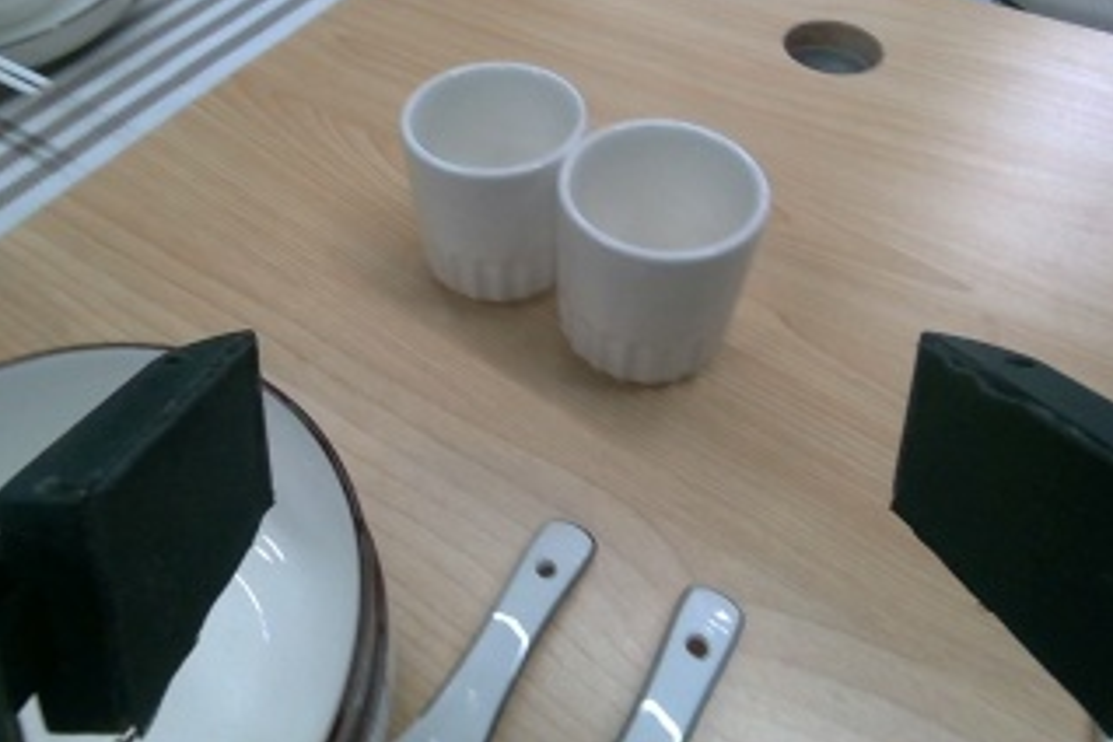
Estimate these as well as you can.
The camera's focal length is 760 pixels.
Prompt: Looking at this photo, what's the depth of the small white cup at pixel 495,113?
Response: 0.282m

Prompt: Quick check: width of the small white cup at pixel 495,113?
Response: 0.049m

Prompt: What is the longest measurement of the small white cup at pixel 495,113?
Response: 0.084m

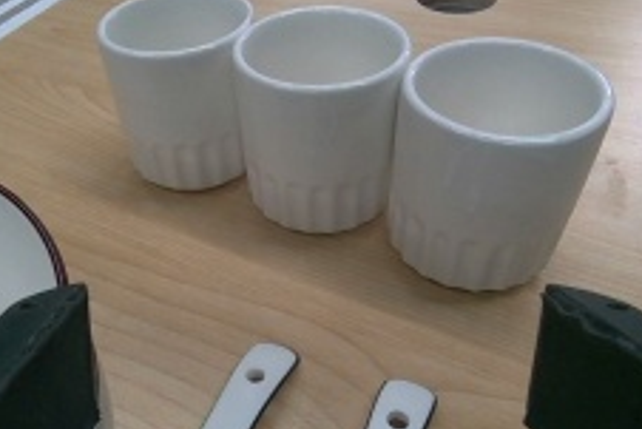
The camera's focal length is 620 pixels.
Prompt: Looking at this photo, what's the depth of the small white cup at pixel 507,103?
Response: 0.221m

